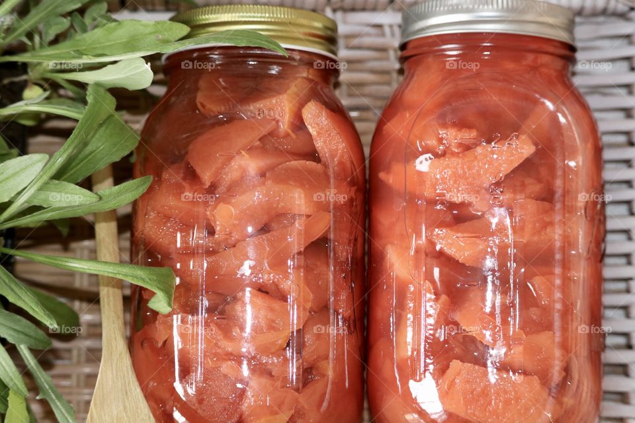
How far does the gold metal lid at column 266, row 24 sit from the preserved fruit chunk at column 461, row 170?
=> Around 10.4 centimetres
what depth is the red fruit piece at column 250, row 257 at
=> Around 41.0 centimetres
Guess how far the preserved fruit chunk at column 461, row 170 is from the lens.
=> Around 41.4 centimetres
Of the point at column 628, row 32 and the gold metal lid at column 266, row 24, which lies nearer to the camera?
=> The gold metal lid at column 266, row 24
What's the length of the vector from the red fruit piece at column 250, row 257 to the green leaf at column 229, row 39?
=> Around 9.0 centimetres
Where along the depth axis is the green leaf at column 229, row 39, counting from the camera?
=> Around 38.9 centimetres
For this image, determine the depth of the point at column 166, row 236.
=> Around 42.5 centimetres
